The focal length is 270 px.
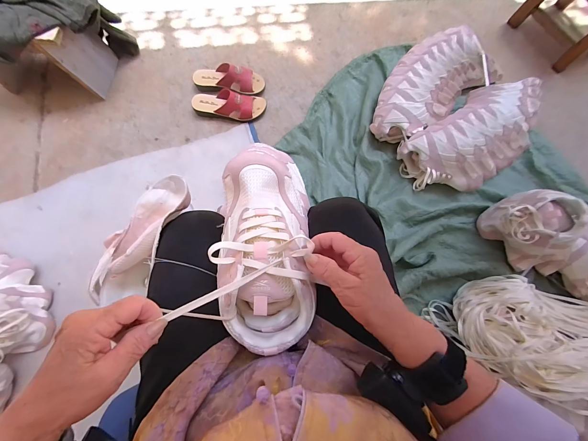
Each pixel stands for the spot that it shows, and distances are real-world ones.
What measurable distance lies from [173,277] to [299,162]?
54.0cm

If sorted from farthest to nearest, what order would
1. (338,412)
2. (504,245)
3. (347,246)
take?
(504,245) > (347,246) > (338,412)

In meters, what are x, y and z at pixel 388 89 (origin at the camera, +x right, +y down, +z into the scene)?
(0.288, -0.400, 0.821)

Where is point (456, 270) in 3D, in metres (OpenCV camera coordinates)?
(0.445, 0.136, 0.737)

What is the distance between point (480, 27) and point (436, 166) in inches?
29.77

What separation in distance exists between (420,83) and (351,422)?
2.849 ft

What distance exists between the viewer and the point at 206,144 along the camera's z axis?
83.4cm

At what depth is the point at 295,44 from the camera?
0.987 m

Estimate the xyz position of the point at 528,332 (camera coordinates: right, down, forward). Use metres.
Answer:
(0.514, 0.244, 0.591)

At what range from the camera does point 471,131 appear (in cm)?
73.4

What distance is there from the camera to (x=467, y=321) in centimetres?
65.5

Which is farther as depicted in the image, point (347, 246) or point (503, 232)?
point (503, 232)

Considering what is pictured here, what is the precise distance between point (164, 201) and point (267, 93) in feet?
2.070

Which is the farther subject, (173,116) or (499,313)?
(173,116)

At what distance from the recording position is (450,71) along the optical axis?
83.1cm

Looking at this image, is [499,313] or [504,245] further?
[504,245]

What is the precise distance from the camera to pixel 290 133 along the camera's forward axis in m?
0.856

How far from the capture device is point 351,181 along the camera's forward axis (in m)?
0.824

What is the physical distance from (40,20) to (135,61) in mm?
287

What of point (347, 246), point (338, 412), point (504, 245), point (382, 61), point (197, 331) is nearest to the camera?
point (338, 412)

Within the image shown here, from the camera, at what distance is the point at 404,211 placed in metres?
0.780

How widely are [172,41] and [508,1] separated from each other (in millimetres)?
1388

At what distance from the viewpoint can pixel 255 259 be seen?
308mm
